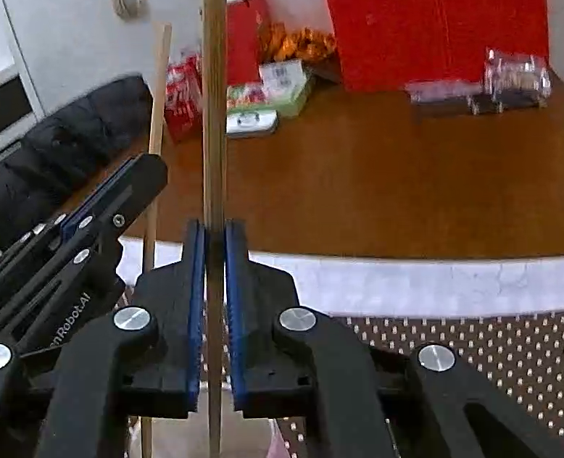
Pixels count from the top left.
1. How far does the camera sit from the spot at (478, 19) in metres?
0.646
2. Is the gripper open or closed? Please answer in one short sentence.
The gripper is closed around a thin stick.
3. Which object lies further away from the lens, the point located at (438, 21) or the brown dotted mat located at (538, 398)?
point located at (438, 21)
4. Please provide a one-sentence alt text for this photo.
A black robotic gripper holds a thin wooden stick above a white container on a dotted cloth, with a brown surface behind.
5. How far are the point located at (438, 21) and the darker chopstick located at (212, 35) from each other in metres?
0.696
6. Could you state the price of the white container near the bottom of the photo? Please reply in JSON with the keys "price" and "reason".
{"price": null, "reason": "The price of the container cannot be determined from the photo."}
